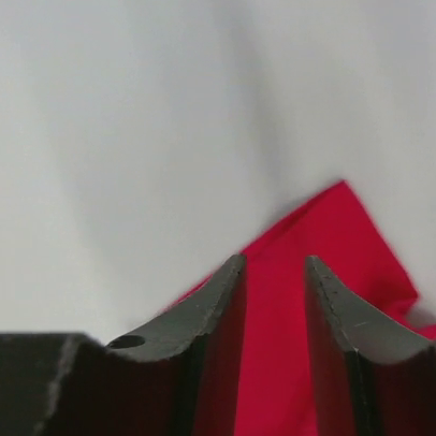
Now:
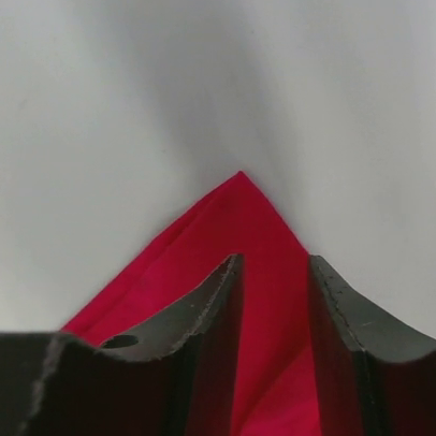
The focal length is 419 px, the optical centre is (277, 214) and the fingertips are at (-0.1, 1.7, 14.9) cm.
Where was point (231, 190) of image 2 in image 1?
[334, 194]
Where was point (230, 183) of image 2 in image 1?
[332, 189]
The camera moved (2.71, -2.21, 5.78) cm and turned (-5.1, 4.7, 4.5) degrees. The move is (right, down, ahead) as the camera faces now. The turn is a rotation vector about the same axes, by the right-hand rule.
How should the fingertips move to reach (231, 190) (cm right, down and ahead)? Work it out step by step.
Match in image 1: (334, 194)
Lens distortion: small
Corrected for the turn = (334, 194) rotated by (5.1, -4.7, -4.5) degrees = (296, 154)
Shift in x = 296 − 231 = 65 px
Pixels from centre = 296 − 277 = 19 px
Depth = (focal length × move right − pixels from centre × move ahead) / shift = (419 × 2.71 − 19 × 5.78) / 65 = (1135.49 − 109.82) / 65 = 1025.67 / 65 = 15.8 cm
Right of the camera = (x − centre x) × depth / focal length = (231 − 277) × 15.8 / 419 = -1.7 cm
Down from the camera = (y − centre y) × depth / focal length = (190 − 214) × 15.8 / 419 = -0.9 cm
From the fingertips = (right, down, depth) − fingertips = (-1.7, -0.9, 15.8) − (-0.1, 1.7, 14.9) = (-1.6, -2.6, 0.9) cm
Between the fingers? no
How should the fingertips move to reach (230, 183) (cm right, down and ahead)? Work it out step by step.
Match in image 1: (332, 189)
Lens distortion: small
Corrected for the turn = (332, 189) rotated by (5.1, -4.7, -4.5) degrees = (294, 149)
Shift in x = 294 − 230 = 64 px
Pixels from centre = 294 − 277 = 17 px
Depth = (focal length × move right − pixels from centre × move ahead) / shift = (419 × 2.71 − 17 × 5.78) / 64 = (1135.49 − 98.26) / 64 = 1037.23 / 64 = 16.2 cm
Right of the camera = (x − centre x) × depth / focal length = (230 − 277) × 16.2 / 419 = -1.8 cm
Down from the camera = (y − centre y) × depth / focal length = (183 − 214) × 16.2 / 419 = -1.2 cm
From the fingertips = (right, down, depth) − fingertips = (-1.8, -1.2, 16.2) − (-0.1, 1.7, 14.9) = (-1.7, -2.9, 1.3) cm
Between the fingers? no
